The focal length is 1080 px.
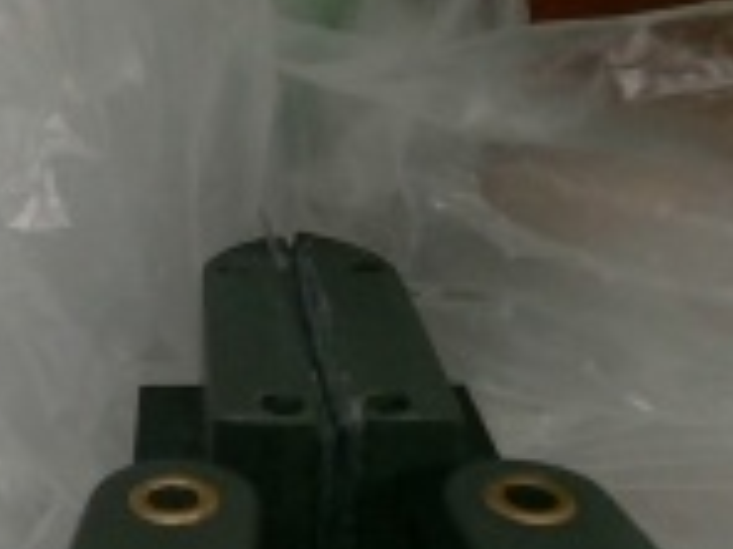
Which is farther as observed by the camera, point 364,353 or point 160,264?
point 160,264

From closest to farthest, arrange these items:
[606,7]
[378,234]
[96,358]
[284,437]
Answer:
1. [284,437]
2. [96,358]
3. [378,234]
4. [606,7]

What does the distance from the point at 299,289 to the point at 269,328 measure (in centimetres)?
1.7

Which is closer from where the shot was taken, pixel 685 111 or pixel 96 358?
pixel 96 358

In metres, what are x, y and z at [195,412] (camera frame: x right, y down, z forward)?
(-0.015, 0.012, 0.092)

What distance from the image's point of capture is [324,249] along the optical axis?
122 mm

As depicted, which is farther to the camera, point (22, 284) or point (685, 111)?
point (685, 111)

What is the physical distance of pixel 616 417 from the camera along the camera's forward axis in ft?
0.53

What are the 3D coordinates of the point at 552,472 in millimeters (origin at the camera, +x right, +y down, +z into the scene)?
(13, 14, 80)

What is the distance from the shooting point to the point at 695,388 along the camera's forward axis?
169mm

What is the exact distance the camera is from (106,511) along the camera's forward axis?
7.1 cm

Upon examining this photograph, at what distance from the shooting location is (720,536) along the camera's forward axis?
5.77 inches

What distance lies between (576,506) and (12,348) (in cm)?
9.7

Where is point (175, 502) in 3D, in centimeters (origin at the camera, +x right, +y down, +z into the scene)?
(-1.4, 1.6, 7.5)

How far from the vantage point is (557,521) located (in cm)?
7.5

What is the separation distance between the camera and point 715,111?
0.647 ft

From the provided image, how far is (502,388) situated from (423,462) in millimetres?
84

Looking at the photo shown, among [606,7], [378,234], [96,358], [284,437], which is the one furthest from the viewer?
[606,7]

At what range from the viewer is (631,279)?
17.9 centimetres

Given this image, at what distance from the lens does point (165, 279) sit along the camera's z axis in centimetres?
14.9

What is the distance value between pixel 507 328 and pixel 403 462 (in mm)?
91

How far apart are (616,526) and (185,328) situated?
3.30 inches

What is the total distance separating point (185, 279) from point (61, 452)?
29 mm
